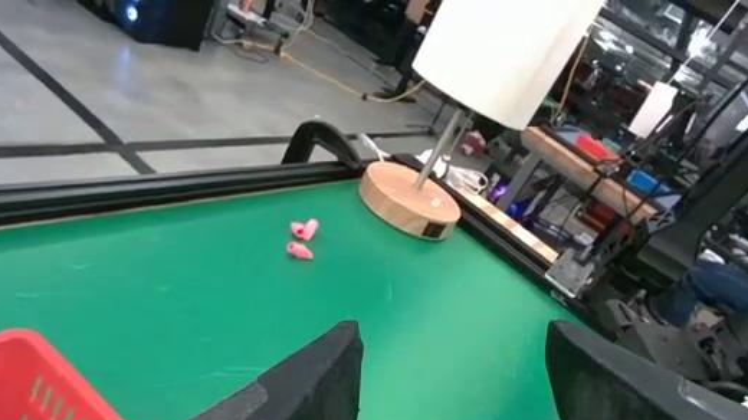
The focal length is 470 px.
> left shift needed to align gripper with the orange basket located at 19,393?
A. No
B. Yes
B. Yes
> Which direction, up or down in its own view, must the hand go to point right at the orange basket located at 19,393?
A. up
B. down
B. down
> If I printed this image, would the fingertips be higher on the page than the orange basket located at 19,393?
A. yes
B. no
A. yes
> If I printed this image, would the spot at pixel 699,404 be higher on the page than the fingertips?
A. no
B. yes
A. no
